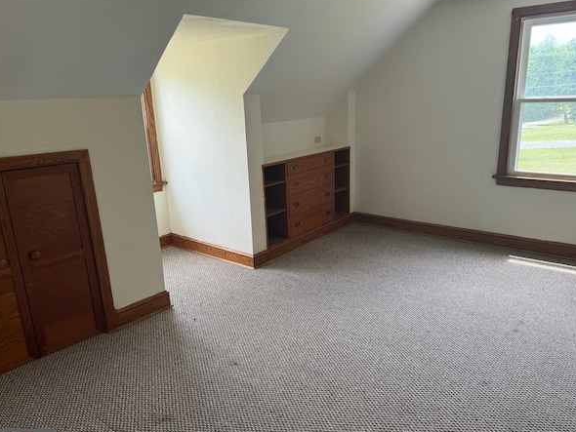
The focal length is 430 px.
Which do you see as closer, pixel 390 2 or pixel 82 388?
pixel 82 388

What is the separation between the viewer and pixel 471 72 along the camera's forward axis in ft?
12.7

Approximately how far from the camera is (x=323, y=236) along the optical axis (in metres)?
4.49

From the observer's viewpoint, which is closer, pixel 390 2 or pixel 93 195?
pixel 93 195

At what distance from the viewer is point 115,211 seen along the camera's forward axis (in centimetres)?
272

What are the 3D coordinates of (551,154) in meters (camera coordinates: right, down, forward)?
(2.23, -0.52, 3.67)

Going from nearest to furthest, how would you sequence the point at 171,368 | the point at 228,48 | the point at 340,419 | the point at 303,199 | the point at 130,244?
1. the point at 340,419
2. the point at 171,368
3. the point at 130,244
4. the point at 228,48
5. the point at 303,199

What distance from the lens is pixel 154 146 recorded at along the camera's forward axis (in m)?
4.13

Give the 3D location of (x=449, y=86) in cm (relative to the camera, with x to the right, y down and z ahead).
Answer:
(149, -120, 401)

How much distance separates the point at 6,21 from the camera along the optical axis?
1.84 m

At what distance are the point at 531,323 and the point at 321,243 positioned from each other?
2.04 meters

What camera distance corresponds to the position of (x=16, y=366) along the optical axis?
2.44 metres

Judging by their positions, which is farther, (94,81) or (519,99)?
(519,99)

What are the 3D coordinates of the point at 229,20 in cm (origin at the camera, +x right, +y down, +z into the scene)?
(-36, -121, 270)

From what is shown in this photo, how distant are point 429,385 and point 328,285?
1296 mm

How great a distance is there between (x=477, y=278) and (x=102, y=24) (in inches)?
120

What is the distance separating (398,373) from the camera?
228 cm

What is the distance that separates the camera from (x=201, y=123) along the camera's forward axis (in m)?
3.75

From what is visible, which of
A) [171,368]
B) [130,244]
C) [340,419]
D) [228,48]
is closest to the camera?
[340,419]

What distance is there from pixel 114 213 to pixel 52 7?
1.22 m

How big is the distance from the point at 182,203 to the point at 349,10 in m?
2.26

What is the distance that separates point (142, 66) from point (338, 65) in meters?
1.95

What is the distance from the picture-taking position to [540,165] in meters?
3.73
